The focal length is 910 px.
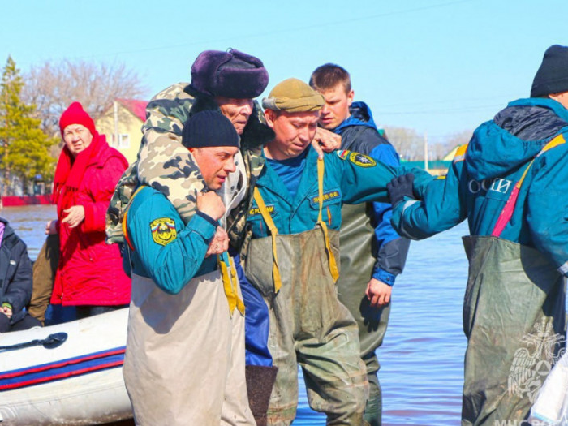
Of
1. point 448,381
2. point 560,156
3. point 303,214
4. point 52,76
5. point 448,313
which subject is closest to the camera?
point 560,156

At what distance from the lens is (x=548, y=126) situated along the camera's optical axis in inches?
127

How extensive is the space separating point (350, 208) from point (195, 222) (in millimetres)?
1719

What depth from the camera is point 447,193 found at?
3611 millimetres

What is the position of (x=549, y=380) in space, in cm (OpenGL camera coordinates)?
(90, -57, -312)

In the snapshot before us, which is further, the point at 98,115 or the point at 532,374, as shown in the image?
the point at 98,115

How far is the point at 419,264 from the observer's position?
1531cm

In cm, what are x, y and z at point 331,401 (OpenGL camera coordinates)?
(21, -84, -409)

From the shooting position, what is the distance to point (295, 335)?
4.09 m

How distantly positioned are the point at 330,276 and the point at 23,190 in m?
52.1

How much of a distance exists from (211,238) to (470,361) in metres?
1.08

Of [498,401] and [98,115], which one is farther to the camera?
[98,115]

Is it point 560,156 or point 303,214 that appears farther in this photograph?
point 303,214

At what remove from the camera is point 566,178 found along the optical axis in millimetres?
3128

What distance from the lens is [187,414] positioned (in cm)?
320

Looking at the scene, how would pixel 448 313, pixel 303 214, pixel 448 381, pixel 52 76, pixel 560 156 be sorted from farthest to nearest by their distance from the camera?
pixel 52 76 > pixel 448 313 > pixel 448 381 > pixel 303 214 > pixel 560 156

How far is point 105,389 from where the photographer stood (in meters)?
4.81

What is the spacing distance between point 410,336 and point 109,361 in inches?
162

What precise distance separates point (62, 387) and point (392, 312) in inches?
220

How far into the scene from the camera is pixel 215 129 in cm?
318

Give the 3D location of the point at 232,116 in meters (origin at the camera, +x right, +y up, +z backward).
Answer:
(-0.20, 0.38, -3.61)

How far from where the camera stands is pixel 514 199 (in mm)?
3249

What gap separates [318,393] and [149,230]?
1520mm
